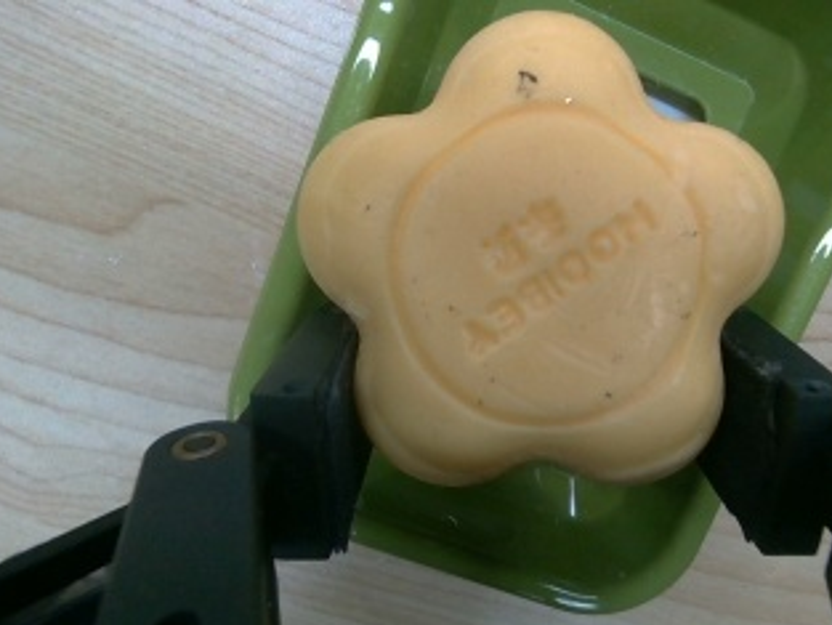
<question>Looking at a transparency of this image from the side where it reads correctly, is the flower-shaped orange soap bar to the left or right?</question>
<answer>right</answer>
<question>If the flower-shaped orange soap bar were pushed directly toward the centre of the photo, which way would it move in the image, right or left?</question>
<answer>left</answer>
